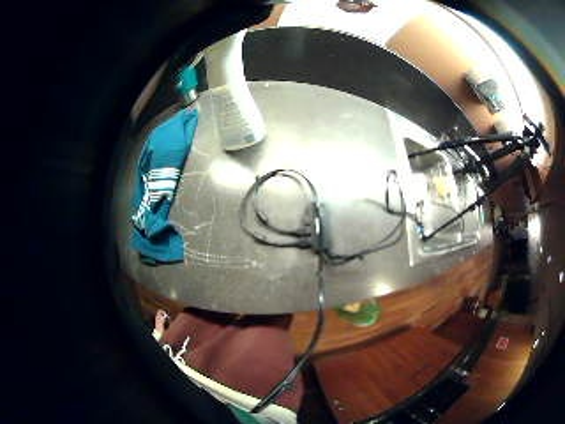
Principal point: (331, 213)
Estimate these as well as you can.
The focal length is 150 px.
how far away is point (315, 103) from the camera in this shot
Report lengths in meters. Answer in JSON.
Answer:
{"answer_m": 0.318}
how far away is point (405, 188) from the camera in this shot
Report lengths in meters. Answer in JSON.
Answer:
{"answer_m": 0.336}
how far away is point (276, 308) from the camera in this shot
Report lengths in meters. Answer in JSON.
Answer:
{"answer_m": 0.224}
how far away is point (276, 156) from the camera in this shot
Report lengths in meters. Answer in JSON.
Answer:
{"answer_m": 0.271}
